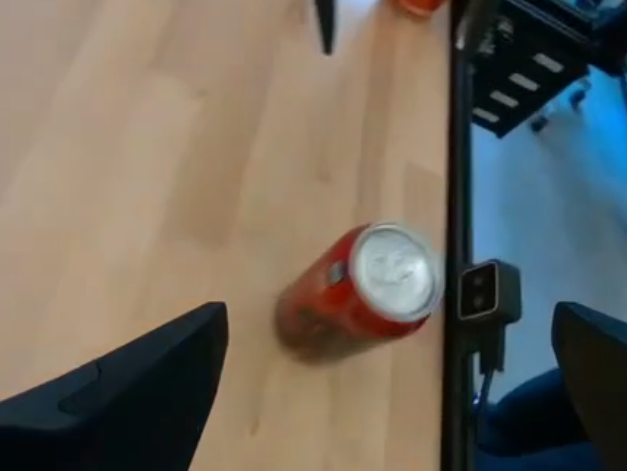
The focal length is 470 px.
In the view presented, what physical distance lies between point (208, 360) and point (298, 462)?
245 mm

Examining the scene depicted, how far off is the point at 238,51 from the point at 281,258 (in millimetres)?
193

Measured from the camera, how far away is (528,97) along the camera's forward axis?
713 mm

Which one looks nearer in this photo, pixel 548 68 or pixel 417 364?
pixel 417 364

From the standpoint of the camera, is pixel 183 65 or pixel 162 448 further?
pixel 183 65

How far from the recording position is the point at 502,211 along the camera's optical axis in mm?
1669

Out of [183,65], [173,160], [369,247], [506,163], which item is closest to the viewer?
[369,247]

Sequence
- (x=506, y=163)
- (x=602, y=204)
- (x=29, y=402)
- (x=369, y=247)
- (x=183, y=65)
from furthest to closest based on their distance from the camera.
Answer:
(x=602, y=204) > (x=506, y=163) > (x=183, y=65) > (x=369, y=247) > (x=29, y=402)

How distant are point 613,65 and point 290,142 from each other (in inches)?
21.55

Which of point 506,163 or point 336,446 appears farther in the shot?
point 506,163

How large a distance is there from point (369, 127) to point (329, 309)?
240 mm

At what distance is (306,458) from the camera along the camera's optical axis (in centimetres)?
31.1

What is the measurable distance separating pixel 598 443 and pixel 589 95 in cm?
260.3

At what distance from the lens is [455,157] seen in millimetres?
475

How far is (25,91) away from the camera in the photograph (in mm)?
335

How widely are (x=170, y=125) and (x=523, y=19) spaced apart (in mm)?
503

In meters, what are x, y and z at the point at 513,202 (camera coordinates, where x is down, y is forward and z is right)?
(-0.122, 1.712, 0.744)

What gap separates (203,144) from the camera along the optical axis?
1.220 feet

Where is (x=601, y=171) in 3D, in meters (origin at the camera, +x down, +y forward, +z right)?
(-0.282, 2.015, 1.278)

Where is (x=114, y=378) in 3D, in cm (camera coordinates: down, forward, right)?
(2.1, 7.0, -2.9)

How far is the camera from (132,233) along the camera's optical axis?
0.325 metres

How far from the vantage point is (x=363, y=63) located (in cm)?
47.5

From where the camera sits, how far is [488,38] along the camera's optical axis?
2.116 ft
